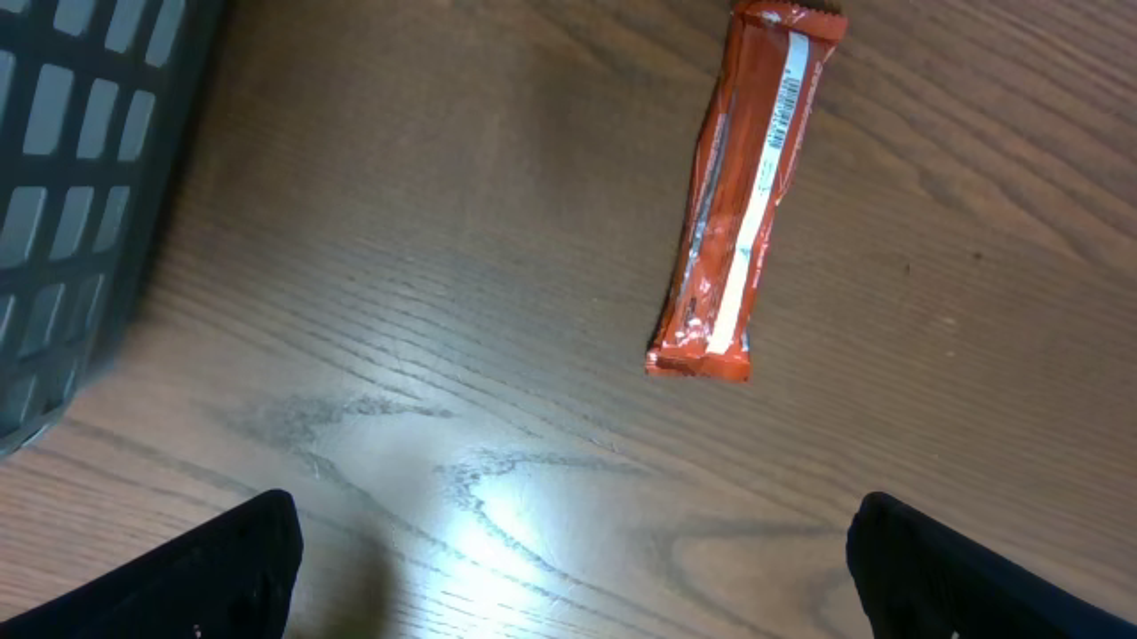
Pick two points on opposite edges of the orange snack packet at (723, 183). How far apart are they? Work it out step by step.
True size ≈ 4.1 cm
Opposite edges: (693, 175), (780, 198)
Apparent size = √((780 − 693)² + (198 − 175)²) = 90 px
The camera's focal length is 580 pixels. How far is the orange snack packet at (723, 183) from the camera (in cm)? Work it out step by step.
Distance from the camera = focal length × true size / apparent size = 580 × 4.1 / 90 = 26.4 cm
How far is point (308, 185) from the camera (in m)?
0.267
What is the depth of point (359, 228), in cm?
27.2
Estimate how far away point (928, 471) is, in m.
0.316
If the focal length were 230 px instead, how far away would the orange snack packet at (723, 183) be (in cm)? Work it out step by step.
Distance from the camera = focal length × true size / apparent size = 230 × 4.1 / 90 = 10.5 cm
